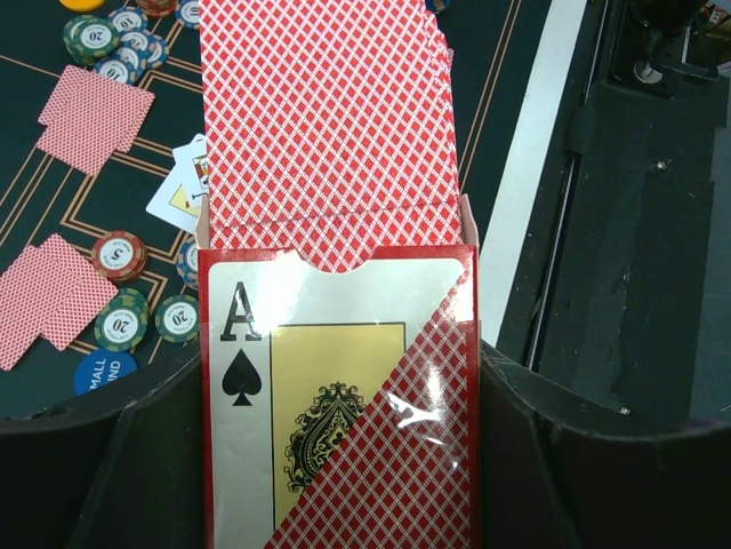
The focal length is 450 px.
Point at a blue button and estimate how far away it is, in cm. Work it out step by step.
Position in the image: (106, 371)
Endpoints: (74, 379), (129, 353)
Apparent size = √((129 - 74)² + (379 - 353)²) = 61 px
Physical size ≈ 4.6 cm
Distance from the camera = focal length × physical size / apparent size = 450 × 4.6 / 61 = 33.9 cm
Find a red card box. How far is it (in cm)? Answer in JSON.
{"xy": [344, 400], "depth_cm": 10.1}
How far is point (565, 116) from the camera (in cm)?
44.9
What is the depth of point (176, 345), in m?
0.362
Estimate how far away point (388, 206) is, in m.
0.110
